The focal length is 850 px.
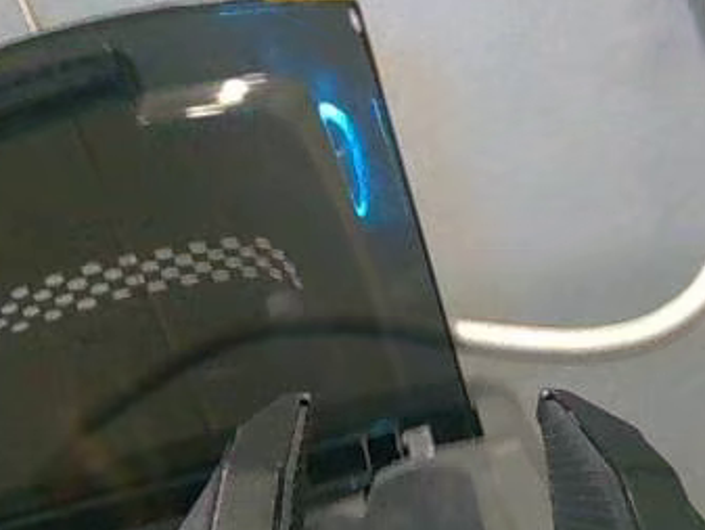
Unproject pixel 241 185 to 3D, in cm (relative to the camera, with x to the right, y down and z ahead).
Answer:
(-6.8, -4.8, 52.7)

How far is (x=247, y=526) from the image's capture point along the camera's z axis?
8.1 centimetres

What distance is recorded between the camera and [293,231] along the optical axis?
526mm

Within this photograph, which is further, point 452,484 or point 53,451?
point 53,451

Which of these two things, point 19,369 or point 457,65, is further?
point 457,65

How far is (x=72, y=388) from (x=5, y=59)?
21.5 cm

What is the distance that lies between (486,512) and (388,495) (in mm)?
68

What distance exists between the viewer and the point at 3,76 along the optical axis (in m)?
0.54

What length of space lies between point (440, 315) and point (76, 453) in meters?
0.27

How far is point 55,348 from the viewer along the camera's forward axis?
560 millimetres

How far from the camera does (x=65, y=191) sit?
0.54m

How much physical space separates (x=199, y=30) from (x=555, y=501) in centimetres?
46.5

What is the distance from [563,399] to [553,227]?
1.967 ft

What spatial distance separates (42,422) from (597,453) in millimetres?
540

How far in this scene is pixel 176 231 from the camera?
53.7cm

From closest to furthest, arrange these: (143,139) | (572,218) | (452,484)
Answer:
(452,484) < (143,139) < (572,218)

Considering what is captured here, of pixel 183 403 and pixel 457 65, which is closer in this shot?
pixel 183 403

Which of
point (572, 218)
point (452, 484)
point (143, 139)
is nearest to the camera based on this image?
point (452, 484)

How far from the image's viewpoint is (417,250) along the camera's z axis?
51.3 cm

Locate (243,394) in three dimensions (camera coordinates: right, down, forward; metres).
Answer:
(-0.070, 0.084, 0.545)

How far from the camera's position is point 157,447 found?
56.1 centimetres

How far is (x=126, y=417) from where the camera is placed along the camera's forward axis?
56.1 centimetres

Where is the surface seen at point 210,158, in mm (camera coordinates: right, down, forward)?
(-88, -65, 528)
